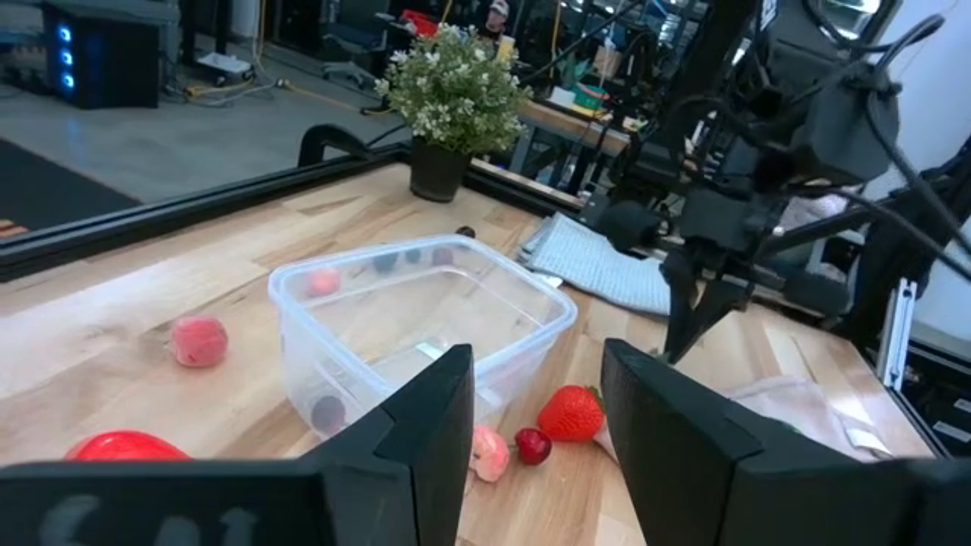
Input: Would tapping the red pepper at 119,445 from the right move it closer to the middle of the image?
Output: no
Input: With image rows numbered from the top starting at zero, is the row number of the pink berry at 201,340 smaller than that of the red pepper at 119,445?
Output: yes
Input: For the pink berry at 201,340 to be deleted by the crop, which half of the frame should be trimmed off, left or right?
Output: left
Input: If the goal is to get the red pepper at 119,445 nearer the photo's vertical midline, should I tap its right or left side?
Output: left
